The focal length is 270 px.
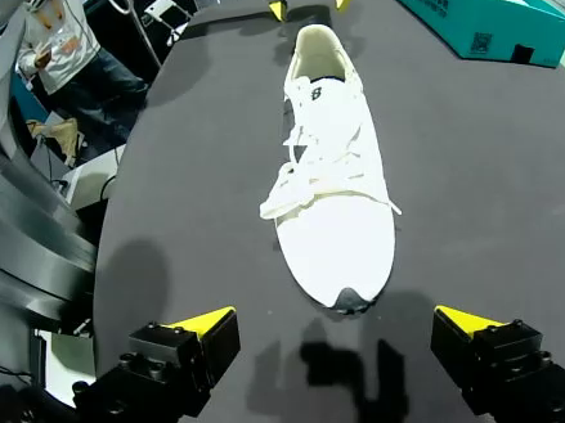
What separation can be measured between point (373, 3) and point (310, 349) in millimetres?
763

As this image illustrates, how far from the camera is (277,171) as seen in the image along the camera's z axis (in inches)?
12.29

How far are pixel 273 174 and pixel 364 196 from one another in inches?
5.48

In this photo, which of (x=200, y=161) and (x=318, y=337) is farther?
(x=200, y=161)

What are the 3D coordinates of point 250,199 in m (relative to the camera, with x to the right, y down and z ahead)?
(-0.036, -0.013, 0.303)

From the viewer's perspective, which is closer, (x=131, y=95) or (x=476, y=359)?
(x=476, y=359)

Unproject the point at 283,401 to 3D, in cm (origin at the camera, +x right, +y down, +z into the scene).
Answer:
(-0.7, 16.6, 19.7)

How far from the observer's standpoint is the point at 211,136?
37.1 centimetres

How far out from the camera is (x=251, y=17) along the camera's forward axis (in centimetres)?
59.6

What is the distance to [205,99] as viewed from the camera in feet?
1.39

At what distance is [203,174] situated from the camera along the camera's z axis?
1.114ft

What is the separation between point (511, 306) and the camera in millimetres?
177

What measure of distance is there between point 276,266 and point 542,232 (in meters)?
0.30

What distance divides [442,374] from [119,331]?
34.7cm

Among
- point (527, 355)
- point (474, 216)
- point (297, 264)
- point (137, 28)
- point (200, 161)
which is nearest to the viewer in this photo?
point (527, 355)

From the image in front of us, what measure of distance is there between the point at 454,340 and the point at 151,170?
1.341 feet

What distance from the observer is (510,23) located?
10.32 inches

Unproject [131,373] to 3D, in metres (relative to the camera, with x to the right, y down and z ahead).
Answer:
(-0.046, 0.045, 0.060)

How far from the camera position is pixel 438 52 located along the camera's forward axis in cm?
37.5

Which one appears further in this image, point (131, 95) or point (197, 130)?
point (131, 95)

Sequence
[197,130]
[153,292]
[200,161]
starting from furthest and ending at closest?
[197,130], [200,161], [153,292]

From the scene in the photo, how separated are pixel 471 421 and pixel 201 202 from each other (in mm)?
367

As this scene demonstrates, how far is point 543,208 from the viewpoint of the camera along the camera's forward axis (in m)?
0.21
